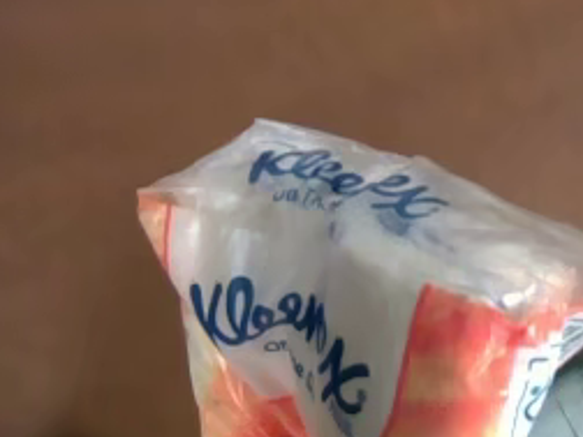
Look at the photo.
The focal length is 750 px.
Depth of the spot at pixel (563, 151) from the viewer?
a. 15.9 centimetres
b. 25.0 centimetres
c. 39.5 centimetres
b
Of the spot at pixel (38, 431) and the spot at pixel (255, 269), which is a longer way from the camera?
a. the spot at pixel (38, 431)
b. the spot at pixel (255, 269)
a
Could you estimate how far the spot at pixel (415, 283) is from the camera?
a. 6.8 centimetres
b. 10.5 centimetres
a
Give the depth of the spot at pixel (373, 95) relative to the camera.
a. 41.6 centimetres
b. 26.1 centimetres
b
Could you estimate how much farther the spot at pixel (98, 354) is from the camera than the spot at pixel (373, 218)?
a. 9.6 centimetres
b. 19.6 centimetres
b
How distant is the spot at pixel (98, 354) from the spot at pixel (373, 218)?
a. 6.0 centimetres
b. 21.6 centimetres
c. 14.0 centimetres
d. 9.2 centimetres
b
